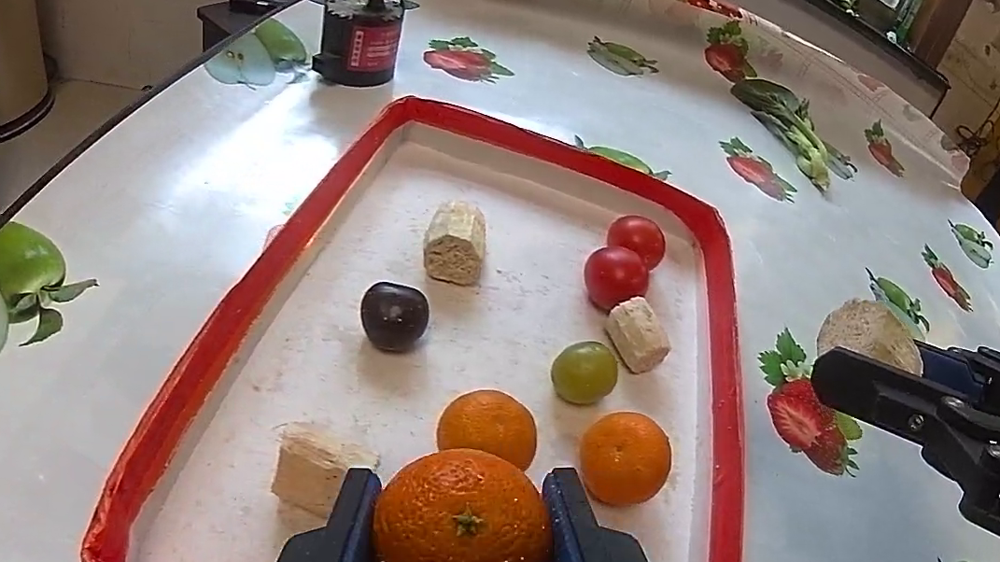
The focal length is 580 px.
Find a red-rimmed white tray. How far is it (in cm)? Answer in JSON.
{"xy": [190, 522], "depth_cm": 17.3}
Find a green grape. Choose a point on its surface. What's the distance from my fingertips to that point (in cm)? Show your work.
Where the fingertips would meet: pixel (457, 486), depth ≈ 13.1 cm
Green grape: pixel (584, 374), depth ≈ 22.5 cm
Ahead = object depth − fingertip depth = 22.5 − 13.1 = 9.4 cm
Right of the fingertips ≈ 5.0 cm
Down from the fingertips ≈ -1.9 cm
Total distance = √(ahead² + right² + down²) = √(9.4² + 5.0² + (-1.9)²) = 10.8 cm
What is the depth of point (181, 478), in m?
0.182
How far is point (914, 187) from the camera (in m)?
0.574
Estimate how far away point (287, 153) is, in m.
0.311
